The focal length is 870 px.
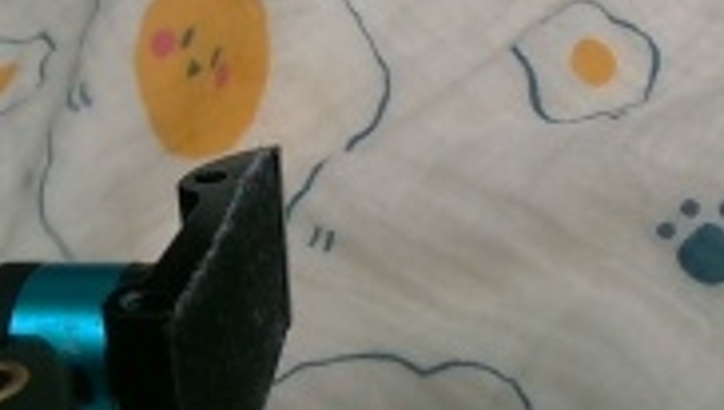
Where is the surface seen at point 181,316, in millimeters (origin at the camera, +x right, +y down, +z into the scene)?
(-14, 9, 70)

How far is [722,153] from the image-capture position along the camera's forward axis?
6.17 inches

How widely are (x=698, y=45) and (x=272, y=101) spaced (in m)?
0.088

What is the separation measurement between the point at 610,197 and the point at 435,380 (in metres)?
0.047

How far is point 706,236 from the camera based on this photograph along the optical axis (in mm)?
148

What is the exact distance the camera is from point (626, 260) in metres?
0.148

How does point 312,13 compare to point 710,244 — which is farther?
point 312,13

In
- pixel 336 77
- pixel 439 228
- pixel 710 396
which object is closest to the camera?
pixel 710 396

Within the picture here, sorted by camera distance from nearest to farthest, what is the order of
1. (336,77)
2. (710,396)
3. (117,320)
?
(117,320), (710,396), (336,77)

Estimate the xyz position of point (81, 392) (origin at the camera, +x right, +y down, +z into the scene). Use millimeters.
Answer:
(-23, 16, 74)

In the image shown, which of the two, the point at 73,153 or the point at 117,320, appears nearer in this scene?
the point at 117,320

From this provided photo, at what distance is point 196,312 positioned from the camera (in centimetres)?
7.3

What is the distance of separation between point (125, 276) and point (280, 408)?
7.3 centimetres

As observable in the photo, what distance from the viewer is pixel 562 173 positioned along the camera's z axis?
0.160 metres

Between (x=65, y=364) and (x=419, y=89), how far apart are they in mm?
120

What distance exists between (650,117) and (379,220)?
0.184 ft

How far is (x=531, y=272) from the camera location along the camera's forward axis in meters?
0.151

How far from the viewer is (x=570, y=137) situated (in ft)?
0.540

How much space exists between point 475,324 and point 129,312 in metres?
0.087

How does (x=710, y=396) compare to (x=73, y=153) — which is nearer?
(x=710, y=396)

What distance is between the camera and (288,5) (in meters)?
0.197

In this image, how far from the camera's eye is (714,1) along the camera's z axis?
0.177m

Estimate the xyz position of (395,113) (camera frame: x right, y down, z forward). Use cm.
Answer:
(0.7, -1.9, 17.5)
